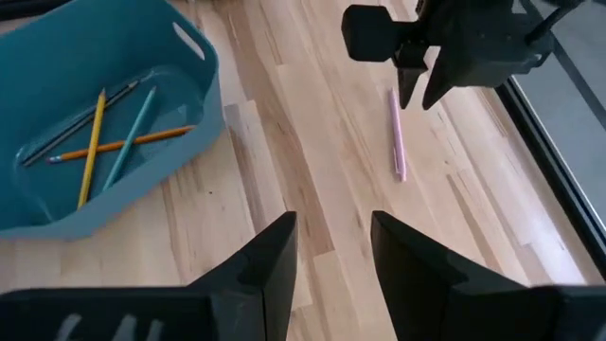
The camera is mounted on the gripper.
[request] Could you estimate how far the surface at (582, 139) is from the camera? Round it.
[reply] 1.59 meters.
[request] need distance the surface at (496, 209) to the surface at (26, 171)
Round it.
[reply] 0.61 meters.
[request] Can you estimate how far the surface at (497, 320) is from the surface at (582, 139)? Round it.
[reply] 2.09 meters.
